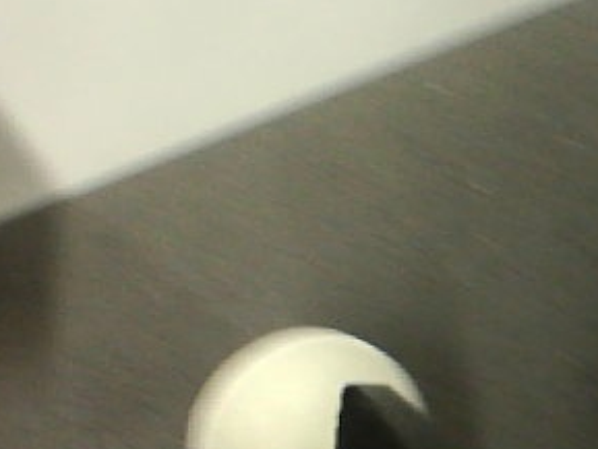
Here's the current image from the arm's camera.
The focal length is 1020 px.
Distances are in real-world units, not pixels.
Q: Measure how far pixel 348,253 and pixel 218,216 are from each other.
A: 102 mm
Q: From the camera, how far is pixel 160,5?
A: 614 mm
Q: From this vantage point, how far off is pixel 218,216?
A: 651 mm
